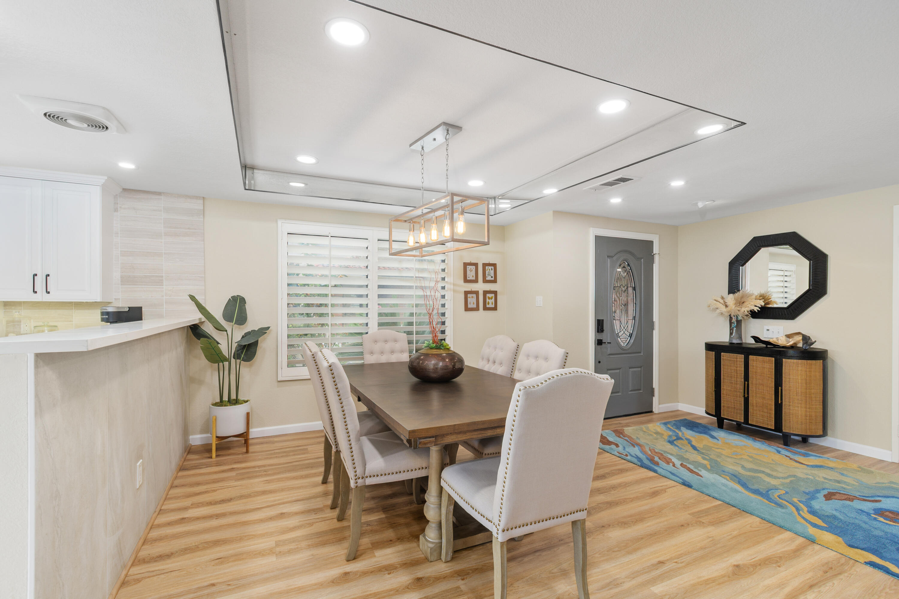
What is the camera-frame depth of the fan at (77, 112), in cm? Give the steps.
Opposite edges: (17, 95), (124, 132)
Physical size across the line of sight ≈ 60.2 cm
Apparent size = sqrt((124 - 17)^2 + (132 - 95)^2) = 113 px
Focal length ≈ 400 px
Depth = focal length * physical size / apparent size = 400 * 60.2 / 113 = 213.1 cm
